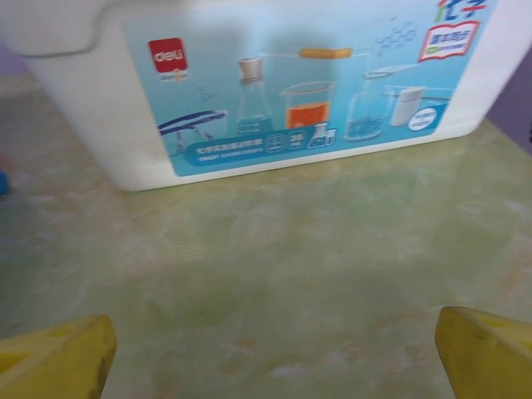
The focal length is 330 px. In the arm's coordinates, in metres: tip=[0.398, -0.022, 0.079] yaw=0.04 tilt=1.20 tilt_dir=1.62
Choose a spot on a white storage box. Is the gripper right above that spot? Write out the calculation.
White storage box: at (316, 100)
Going straight down, the gripper lands at: (281, 389)
Gap right in the image ~ 0.026 m
Gap up in the image ~ 0.132 m
Image right, in the arm's axes = (cos(yaw), sin(yaw)) = (cos(0.04), sin(0.04)) = (0.999, 0.040)
Image up, in the arm's axes = (-sin(yaw), cos(yaw)) = (-0.040, 0.999)
Move = gap right * image right + gap up * image up = 0.026 * (0.999, 0.040) + 0.132 * (-0.040, 0.999) = (0.021, 0.133) m
New position = tip + move = (0.398, -0.022) + (0.021, 0.133) = (0.419, 0.111) m
Length of the move = sqrt(0.021**2 + 0.133**2) = 0.135 m
Lined up (within 0.02 m)? 0.135 >= 0.02, so no
